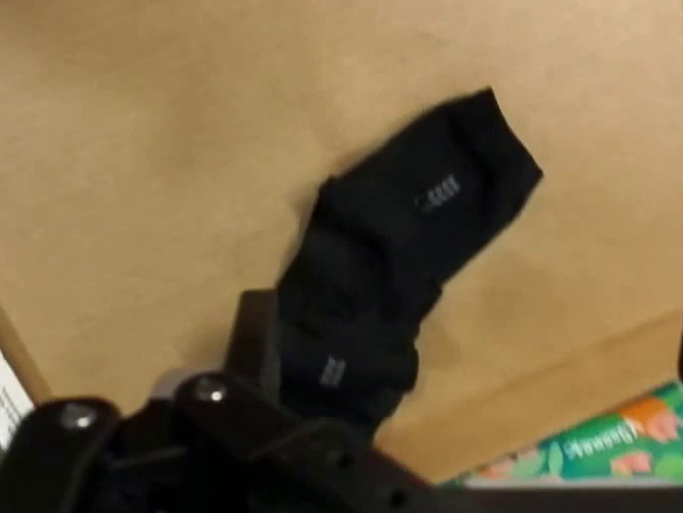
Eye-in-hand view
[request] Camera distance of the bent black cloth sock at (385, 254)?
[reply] About 35.4 cm
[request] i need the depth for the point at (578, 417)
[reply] About 37.7 cm
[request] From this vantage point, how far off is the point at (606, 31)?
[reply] About 35.5 cm
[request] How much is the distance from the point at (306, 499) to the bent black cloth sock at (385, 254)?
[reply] About 26.9 cm
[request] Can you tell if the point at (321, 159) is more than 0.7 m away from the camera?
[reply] No
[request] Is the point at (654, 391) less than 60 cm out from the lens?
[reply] Yes
